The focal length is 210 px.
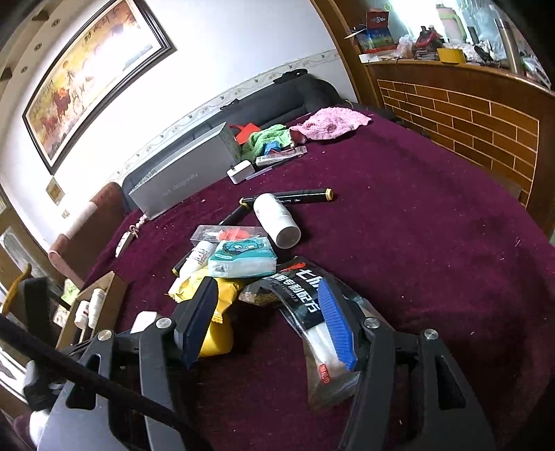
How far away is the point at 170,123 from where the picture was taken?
148.3 centimetres

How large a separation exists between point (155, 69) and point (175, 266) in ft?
5.787

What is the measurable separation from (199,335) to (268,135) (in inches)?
20.49

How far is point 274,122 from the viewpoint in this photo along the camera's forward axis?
4.383 ft

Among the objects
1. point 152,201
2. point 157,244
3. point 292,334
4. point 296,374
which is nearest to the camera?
point 296,374

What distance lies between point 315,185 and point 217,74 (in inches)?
62.04

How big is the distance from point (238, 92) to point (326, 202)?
1.576 m

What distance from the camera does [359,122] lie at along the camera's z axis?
35.8 cm

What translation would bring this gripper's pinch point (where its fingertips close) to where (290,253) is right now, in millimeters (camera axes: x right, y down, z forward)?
(24, -10, 94)

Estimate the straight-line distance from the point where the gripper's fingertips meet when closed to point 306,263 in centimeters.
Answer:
5.9

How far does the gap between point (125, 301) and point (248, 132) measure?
3.703ft

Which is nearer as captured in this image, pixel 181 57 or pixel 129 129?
pixel 181 57

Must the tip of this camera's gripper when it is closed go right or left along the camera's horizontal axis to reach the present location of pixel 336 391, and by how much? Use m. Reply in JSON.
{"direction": "right", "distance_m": 0.033}

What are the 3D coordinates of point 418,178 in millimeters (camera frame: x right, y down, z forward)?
(184, -60, 208)

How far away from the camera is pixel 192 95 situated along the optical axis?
1.381 metres

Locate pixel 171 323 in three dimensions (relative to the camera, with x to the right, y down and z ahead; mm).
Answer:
(-38, 38, 73)

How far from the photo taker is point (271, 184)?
1.179 feet

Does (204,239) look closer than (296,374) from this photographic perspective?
No

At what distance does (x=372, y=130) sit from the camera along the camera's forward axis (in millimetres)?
335

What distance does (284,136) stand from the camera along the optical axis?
1.567 ft

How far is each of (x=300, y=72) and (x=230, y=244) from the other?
160.5cm

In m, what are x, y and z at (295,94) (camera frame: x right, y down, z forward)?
(0.201, -0.926, 1.272)

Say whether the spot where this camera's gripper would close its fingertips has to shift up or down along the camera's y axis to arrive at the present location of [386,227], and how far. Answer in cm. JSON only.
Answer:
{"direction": "up", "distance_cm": 3.8}

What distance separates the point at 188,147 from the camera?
0.592 meters

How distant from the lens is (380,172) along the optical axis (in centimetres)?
25.0

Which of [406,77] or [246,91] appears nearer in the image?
[406,77]

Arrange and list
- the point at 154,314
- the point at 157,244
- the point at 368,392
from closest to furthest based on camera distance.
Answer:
1. the point at 368,392
2. the point at 154,314
3. the point at 157,244
